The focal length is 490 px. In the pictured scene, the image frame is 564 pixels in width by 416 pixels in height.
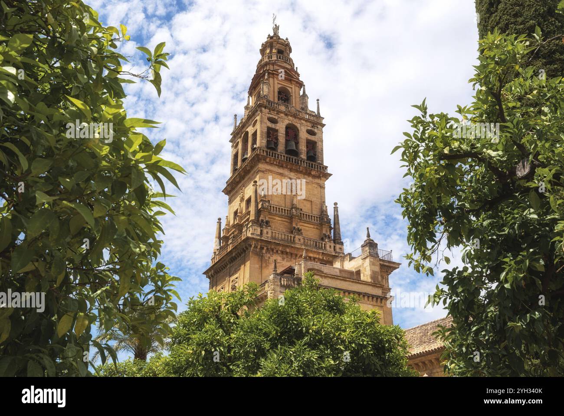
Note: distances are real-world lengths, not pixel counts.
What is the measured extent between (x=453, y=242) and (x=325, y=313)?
12.2 m

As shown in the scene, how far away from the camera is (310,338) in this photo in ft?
62.9

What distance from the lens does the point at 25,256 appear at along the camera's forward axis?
4332 millimetres

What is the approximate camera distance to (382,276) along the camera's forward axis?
139 feet

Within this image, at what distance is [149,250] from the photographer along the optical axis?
616cm

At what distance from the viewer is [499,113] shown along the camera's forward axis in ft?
30.1

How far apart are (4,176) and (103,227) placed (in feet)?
4.33

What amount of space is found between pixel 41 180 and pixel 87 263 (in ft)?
5.34

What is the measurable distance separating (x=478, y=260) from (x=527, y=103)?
3524mm

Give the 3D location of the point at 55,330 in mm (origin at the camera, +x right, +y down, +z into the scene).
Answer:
(-2551, 1374, 5465)

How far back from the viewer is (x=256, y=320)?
67.3ft

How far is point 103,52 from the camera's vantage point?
242 inches

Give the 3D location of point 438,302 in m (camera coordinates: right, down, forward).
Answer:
(3.14, 1.89, 9.72)

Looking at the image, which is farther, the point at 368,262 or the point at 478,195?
the point at 368,262

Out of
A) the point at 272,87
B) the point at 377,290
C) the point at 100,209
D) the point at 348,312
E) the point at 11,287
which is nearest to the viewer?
the point at 100,209

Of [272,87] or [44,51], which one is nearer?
[44,51]

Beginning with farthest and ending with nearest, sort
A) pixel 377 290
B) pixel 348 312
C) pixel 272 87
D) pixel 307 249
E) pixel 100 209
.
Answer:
pixel 272 87 → pixel 307 249 → pixel 377 290 → pixel 348 312 → pixel 100 209

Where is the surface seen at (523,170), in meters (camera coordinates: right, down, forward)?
(4.46, -0.70, 8.98)

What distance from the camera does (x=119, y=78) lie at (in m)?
5.95

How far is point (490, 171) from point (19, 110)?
26.5 ft

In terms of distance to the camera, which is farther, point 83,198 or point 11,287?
point 11,287

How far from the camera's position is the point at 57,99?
227 inches

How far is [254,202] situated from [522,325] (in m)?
33.8
